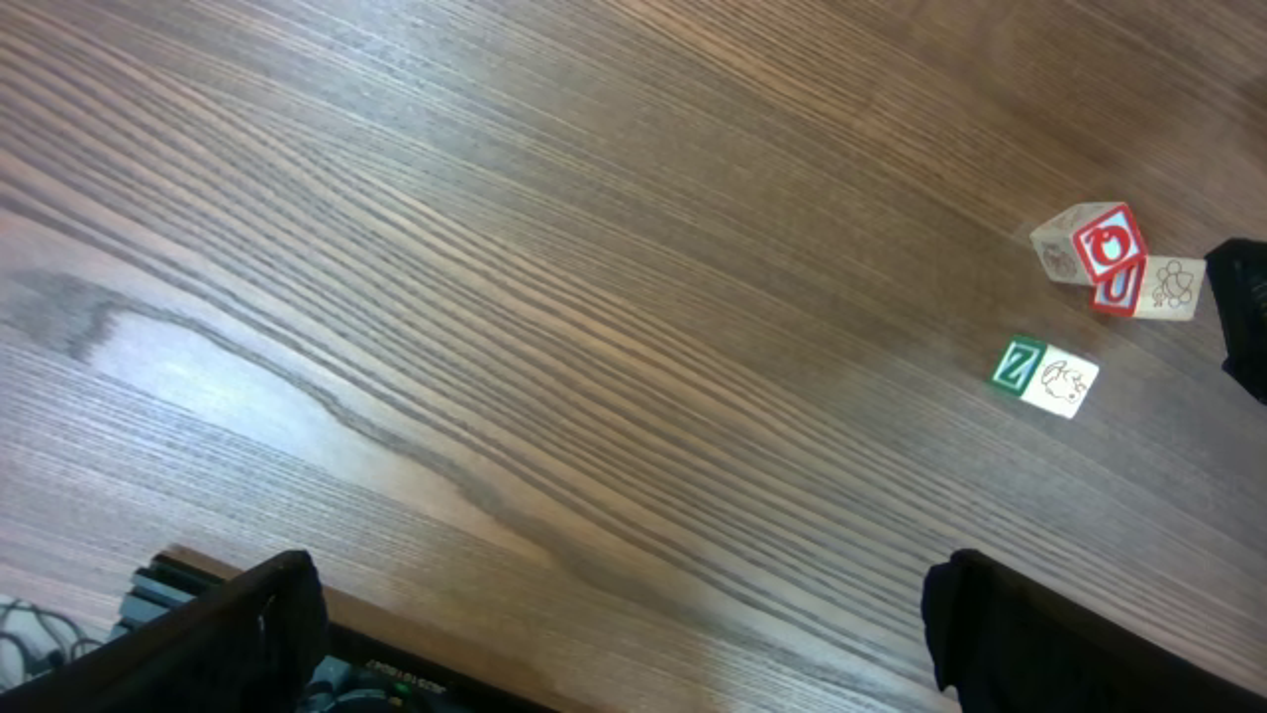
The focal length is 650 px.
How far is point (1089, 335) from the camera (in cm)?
34.1
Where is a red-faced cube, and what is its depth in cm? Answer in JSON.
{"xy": [1089, 244], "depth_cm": 30.1}
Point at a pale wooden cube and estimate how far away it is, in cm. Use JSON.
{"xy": [1044, 375], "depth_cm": 31.2}
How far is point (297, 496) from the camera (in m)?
0.34
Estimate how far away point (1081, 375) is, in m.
0.31
